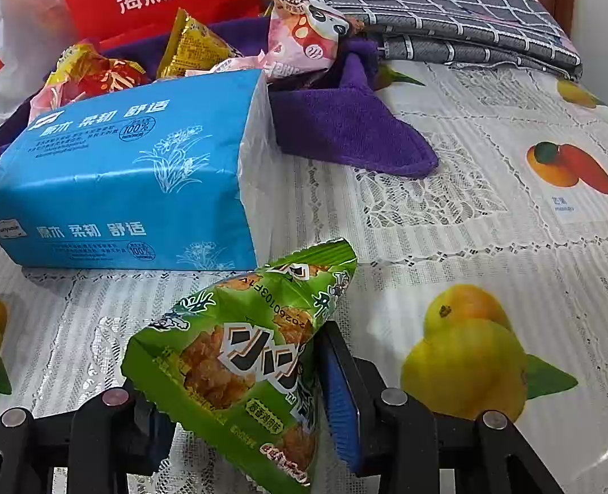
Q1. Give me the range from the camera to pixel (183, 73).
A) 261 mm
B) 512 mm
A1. A)

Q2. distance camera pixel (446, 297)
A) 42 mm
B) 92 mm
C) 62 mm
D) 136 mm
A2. D)

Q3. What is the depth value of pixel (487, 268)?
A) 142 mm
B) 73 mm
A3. A)

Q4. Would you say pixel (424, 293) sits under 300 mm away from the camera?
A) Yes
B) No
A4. A)

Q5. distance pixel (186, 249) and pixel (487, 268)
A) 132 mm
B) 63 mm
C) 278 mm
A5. A)

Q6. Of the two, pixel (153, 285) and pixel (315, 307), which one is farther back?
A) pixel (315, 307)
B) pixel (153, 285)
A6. B)

